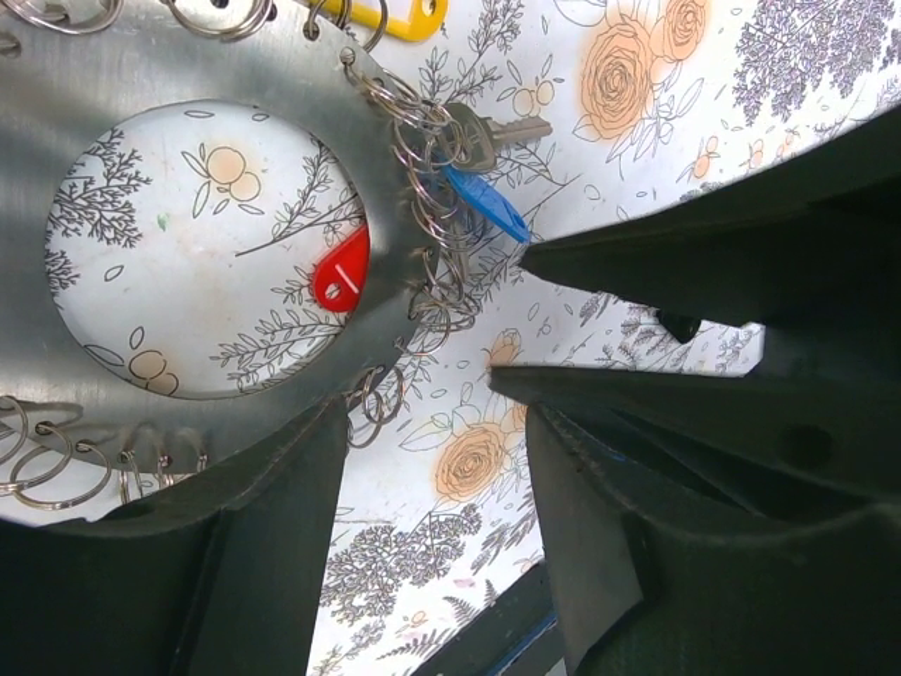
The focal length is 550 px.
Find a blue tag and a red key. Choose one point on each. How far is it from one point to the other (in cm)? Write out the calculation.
Blue tag: at (473, 189), depth ≈ 17.9 cm
Red key: at (339, 275), depth ≈ 17.9 cm
Gap across the image ≈ 5.2 cm
Depth gap = 17.9 − 17.9 = 0.0 cm
Distance = √(gap across the image² + depth gap²) = √(5.2² + 0.0²) = 5.2 cm
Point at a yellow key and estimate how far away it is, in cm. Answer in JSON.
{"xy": [420, 24], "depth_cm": 16.2}
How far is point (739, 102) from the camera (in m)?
0.262
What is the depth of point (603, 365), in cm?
28.4
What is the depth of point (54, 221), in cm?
13.3
